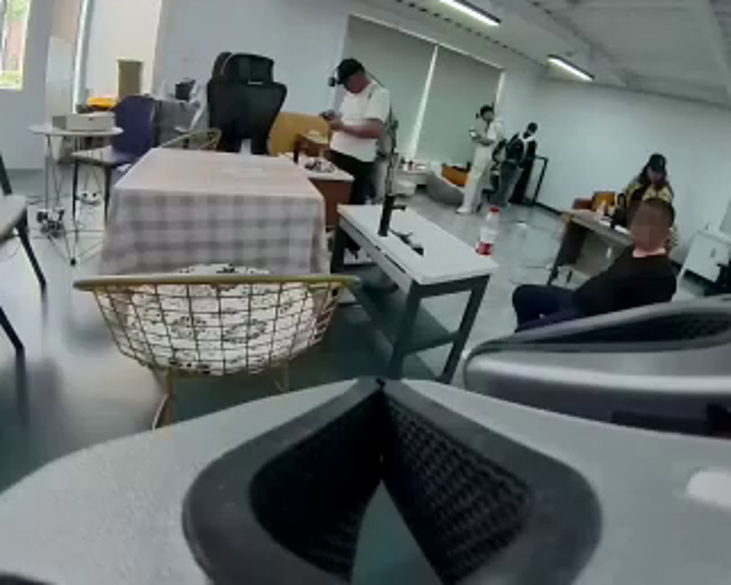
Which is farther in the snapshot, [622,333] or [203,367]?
[203,367]

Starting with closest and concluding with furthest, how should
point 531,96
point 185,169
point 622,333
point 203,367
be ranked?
point 622,333 < point 203,367 < point 185,169 < point 531,96

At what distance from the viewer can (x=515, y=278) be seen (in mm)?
3359

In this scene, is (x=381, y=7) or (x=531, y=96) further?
(x=531, y=96)

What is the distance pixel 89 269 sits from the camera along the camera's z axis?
1.571 metres

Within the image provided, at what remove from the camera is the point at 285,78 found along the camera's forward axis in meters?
3.969

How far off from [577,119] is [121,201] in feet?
23.135

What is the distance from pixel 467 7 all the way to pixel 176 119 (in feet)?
11.537

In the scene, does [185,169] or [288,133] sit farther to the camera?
[288,133]

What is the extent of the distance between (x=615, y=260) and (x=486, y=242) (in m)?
0.964

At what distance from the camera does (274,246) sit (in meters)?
1.077

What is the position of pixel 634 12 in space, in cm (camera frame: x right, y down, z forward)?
(282.3, -274.3, 219.0)

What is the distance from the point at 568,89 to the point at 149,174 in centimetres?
706.0

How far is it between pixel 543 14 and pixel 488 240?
3.896m

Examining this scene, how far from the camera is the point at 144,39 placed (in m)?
3.117

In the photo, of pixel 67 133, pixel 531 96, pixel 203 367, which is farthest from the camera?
pixel 531 96

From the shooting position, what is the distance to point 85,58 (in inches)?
112.07

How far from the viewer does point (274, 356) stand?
26.35 inches

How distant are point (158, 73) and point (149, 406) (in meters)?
4.048

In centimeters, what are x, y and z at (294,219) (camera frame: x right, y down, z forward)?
(-22.6, -22.6, 105.9)

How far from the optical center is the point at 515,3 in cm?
277.3

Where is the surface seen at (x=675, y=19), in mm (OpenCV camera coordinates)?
(3129, -2531, 1950)

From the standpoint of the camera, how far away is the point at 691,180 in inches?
158.60
